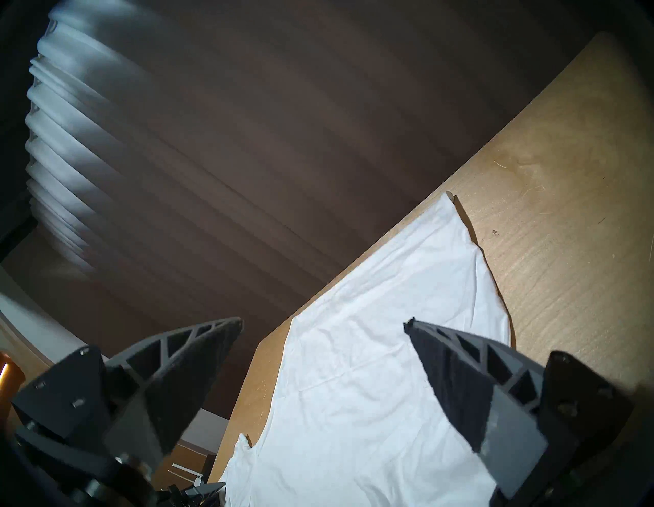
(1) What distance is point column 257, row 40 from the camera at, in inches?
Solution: 28.6 inches.
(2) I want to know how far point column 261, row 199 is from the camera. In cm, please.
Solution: 111.6 centimeters.
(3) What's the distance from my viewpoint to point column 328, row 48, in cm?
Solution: 71.3 centimeters.
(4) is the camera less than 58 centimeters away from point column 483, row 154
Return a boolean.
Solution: True
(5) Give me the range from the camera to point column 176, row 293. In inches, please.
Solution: 67.0 inches.
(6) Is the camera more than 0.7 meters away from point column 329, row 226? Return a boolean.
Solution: True
